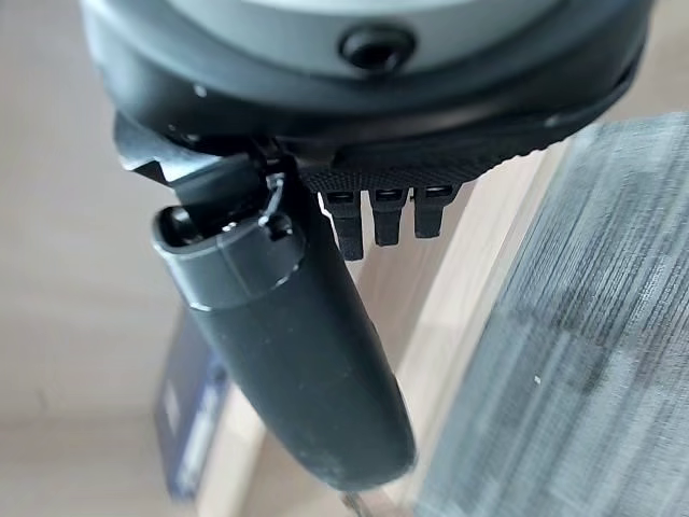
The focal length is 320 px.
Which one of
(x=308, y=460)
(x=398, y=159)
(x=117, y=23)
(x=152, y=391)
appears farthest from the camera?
(x=152, y=391)

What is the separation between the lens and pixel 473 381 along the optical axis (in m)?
0.67

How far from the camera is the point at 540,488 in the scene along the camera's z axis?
1.817 feet

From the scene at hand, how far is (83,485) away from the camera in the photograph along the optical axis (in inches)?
19.29

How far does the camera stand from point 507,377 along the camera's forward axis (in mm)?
626

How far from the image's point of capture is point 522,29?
0.143 feet

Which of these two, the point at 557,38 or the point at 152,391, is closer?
the point at 557,38

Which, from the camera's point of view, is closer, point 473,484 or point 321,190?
point 321,190

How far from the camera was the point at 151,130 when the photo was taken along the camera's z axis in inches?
2.20

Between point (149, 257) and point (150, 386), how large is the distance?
0.27 m

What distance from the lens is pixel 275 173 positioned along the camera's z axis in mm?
62

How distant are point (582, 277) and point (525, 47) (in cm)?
65.3

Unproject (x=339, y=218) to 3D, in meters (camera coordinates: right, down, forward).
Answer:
(-0.001, -0.021, 0.137)

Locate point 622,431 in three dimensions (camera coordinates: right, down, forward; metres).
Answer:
(0.421, 0.246, 0.489)

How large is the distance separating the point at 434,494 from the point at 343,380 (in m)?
0.79

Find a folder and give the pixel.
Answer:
[187, 415]

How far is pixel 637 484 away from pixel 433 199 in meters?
0.62

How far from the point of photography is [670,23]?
0.34 m
